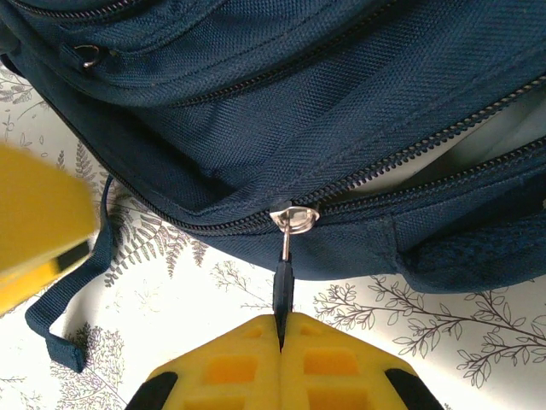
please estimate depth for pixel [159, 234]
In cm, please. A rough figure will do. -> 19 cm
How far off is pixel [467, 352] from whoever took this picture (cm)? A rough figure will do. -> 14 cm
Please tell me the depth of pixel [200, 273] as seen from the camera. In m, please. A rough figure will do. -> 0.18 m
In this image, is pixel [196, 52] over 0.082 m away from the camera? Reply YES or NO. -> YES
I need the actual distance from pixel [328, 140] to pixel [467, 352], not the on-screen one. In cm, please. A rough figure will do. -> 11 cm
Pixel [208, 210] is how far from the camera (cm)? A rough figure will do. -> 12 cm
